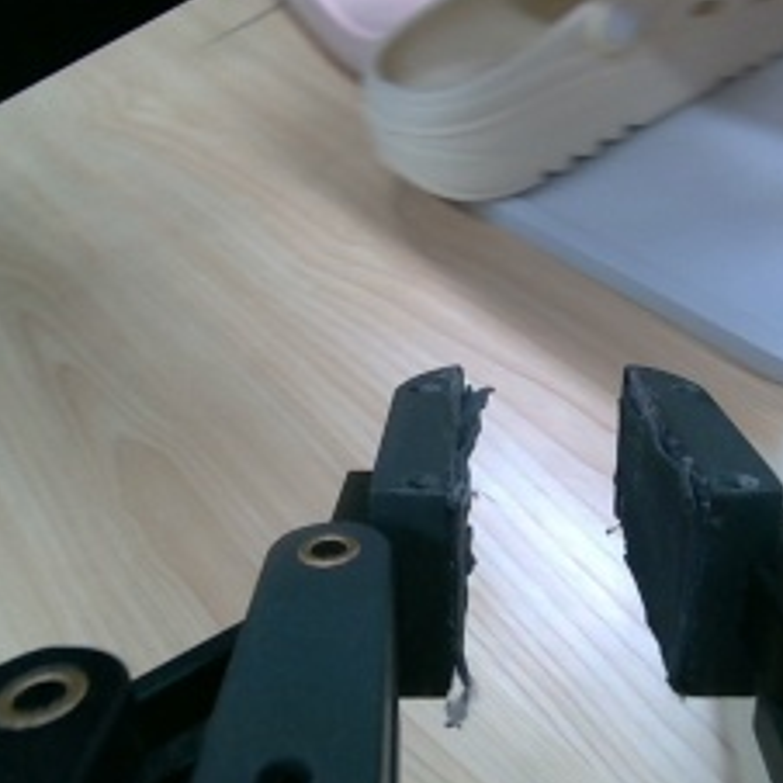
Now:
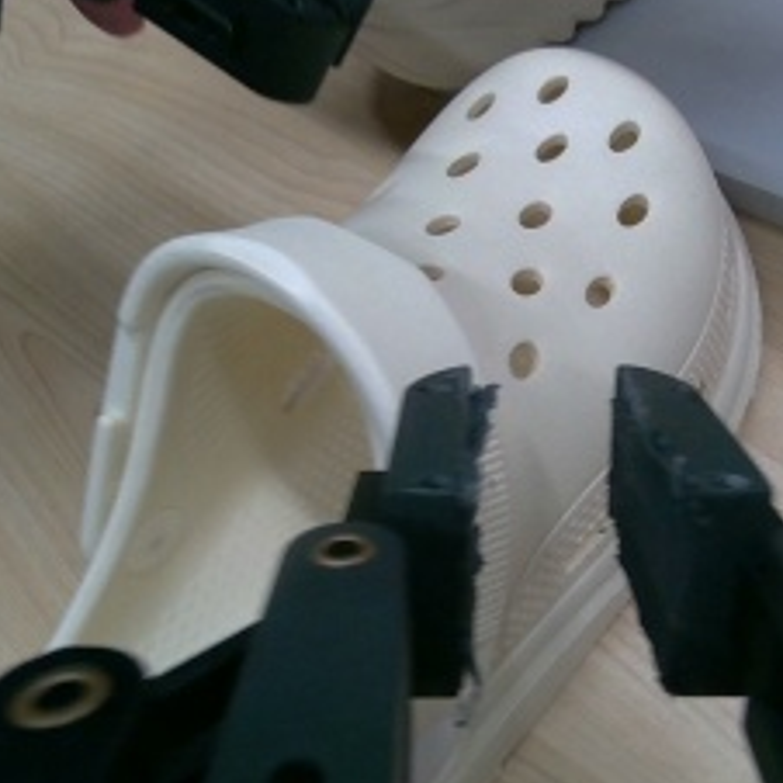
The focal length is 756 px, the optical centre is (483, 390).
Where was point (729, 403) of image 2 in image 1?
hidden
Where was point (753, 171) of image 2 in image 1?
[704, 302]
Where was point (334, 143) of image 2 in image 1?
[355, 232]
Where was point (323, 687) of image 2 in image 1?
on the gripper
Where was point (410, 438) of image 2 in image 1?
on the gripper
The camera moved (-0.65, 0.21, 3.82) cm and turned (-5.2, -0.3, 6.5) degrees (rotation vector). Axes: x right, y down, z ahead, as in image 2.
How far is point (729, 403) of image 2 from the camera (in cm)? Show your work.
Same point in image 1: hidden, so can't triangulate
Depth ≈ 18.6 cm
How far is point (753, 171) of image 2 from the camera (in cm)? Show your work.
Same point in image 1: (704, 302)
Lens distortion: small
Corrected for the turn = (704, 302) rotated by (5.2, 0.3, -6.5) degrees = (696, 206)
Disparity in x = 696 − 753 = -57 px
Pixels from centre = 696 − 483 = 213 px
Depth = (focal length × move right − pixels from centre × move ahead) ÷ disparity = (756 × (-0.65) − 213 × 3.82) ÷ (-57) = (-491.4 − 813.66) ÷ (-57) = -1305.06 ÷ (-57) = 22.9 cm
